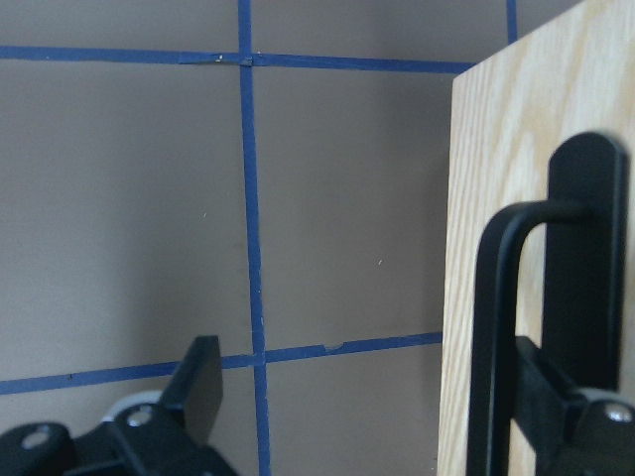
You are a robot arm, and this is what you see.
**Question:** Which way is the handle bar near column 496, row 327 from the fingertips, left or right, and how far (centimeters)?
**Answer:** Right: 3.9 cm.

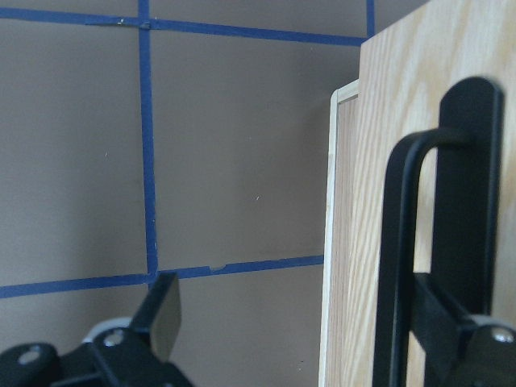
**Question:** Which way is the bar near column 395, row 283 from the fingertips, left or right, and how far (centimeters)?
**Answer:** Right: 3.6 cm.

